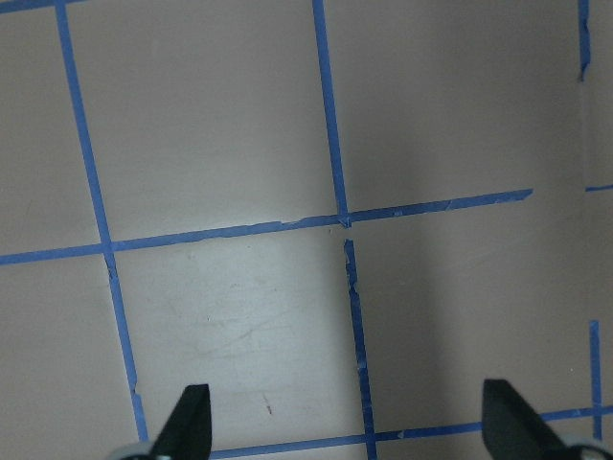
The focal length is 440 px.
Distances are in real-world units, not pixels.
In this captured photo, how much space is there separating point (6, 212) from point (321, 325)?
0.34 meters

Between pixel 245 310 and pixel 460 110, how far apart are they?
0.959ft

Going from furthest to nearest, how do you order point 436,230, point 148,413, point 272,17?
point 148,413 > point 436,230 > point 272,17

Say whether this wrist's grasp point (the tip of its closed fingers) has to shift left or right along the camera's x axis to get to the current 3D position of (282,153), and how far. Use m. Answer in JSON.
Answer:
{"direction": "left", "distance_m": 0.040}

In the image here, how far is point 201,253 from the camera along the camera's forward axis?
45.0 centimetres

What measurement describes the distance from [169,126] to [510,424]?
0.39 meters

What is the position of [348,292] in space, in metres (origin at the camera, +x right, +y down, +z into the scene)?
(0.039, 0.065, 0.456)

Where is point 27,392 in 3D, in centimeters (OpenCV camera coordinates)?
(-30.5, 17.6, 47.4)

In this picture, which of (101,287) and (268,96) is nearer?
(268,96)

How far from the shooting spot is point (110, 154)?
0.43 metres

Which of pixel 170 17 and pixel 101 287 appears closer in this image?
pixel 170 17

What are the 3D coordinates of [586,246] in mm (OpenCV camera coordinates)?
(280, 18, 448)

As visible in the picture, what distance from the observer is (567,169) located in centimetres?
43.6

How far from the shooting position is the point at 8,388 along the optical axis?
47.3 centimetres

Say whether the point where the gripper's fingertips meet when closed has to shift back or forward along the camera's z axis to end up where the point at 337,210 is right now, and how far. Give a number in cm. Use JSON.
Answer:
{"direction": "forward", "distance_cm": 28.2}

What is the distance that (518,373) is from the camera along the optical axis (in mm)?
469

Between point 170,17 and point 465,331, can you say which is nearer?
point 170,17

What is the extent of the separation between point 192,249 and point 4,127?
216 millimetres

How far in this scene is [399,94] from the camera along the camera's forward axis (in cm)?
42.5

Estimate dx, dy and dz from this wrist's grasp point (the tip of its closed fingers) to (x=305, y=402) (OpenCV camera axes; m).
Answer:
(-0.018, 0.128, 0.315)

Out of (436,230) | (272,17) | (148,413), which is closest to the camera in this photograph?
(272,17)

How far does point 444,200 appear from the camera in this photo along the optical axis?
1.446 ft

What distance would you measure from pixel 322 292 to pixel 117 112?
0.27 m

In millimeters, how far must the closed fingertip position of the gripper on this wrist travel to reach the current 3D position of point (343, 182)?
298

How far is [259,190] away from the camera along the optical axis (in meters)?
0.44

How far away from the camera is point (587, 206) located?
0.44m

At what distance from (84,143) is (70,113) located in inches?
1.21
